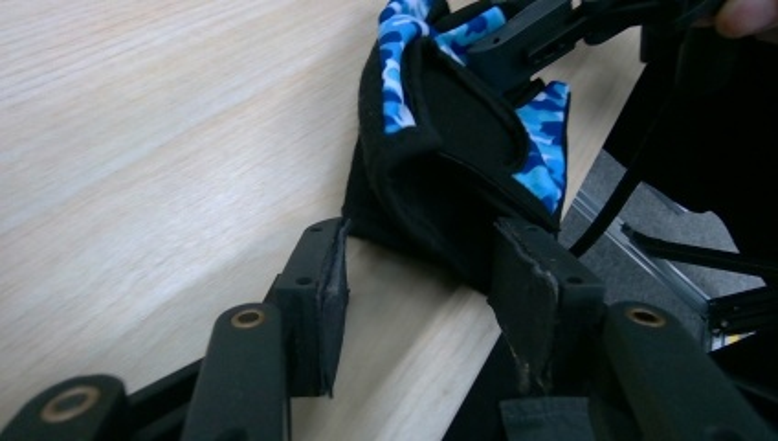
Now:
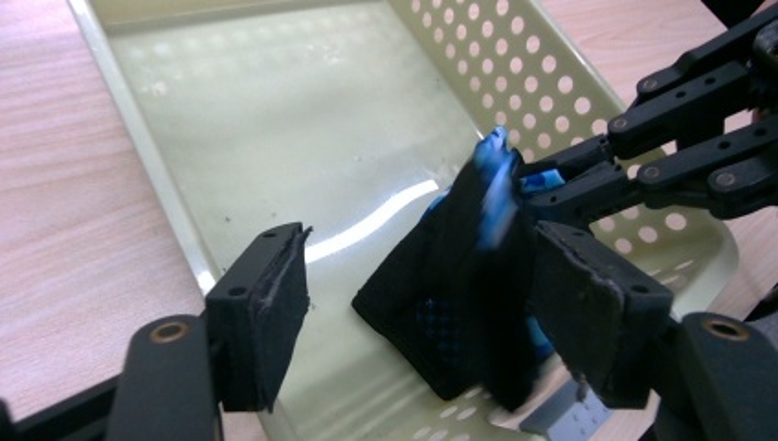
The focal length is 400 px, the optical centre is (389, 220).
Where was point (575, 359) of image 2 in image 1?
on the gripper
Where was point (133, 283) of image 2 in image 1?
out of view
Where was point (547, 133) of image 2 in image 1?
out of view
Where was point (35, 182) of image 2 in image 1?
out of view
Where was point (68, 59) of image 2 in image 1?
out of view
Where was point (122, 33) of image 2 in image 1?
out of view
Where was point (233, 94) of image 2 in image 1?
out of view
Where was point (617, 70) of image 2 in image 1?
out of view
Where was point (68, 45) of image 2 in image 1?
out of view
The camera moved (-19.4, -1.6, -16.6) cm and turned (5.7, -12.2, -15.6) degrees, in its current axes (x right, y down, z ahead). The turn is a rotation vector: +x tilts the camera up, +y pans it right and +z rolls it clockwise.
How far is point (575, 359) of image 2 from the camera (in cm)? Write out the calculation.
Match in image 1: it moves with the camera, so can't triangulate
Depth ≈ 8.2 cm
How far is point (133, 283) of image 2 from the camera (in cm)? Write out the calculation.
Match in image 1: out of view, so can't triangulate
Depth ≈ 17.1 cm
